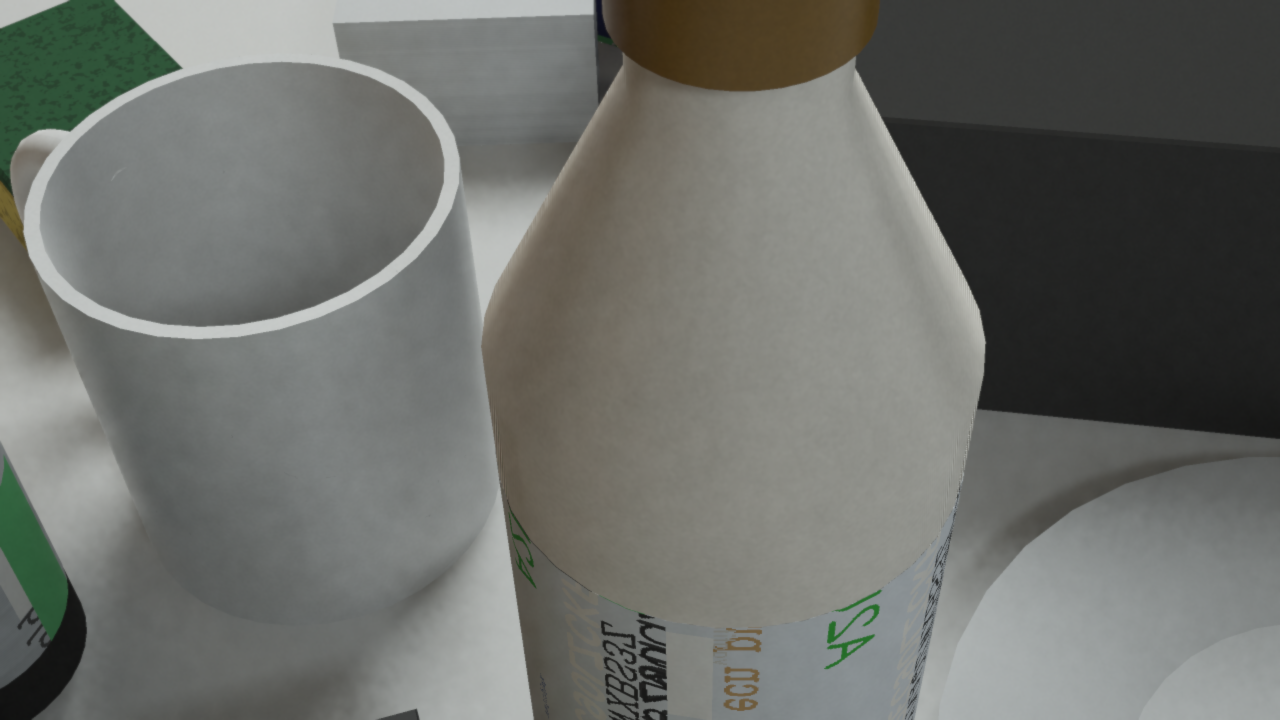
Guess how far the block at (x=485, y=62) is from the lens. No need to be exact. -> 44 cm.
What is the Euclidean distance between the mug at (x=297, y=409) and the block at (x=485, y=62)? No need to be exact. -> 17 cm.
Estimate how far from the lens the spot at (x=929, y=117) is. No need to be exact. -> 33 cm.
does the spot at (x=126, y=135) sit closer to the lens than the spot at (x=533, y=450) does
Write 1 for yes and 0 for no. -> 0
